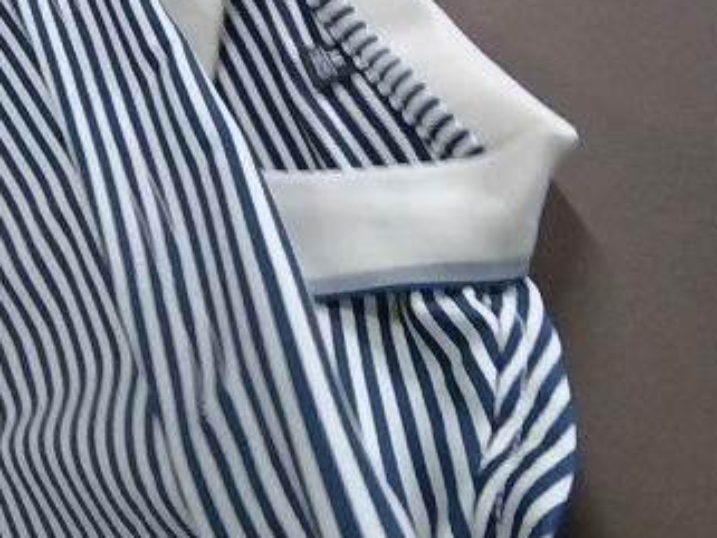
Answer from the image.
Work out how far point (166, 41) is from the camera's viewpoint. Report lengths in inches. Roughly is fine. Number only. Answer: 12
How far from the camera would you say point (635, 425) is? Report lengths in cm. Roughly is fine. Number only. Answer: 28
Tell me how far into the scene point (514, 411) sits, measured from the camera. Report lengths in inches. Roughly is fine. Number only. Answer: 10
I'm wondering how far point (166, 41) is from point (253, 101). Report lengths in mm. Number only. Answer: 31
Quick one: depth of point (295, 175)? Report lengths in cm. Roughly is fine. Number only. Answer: 29
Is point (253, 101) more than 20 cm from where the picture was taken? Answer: yes
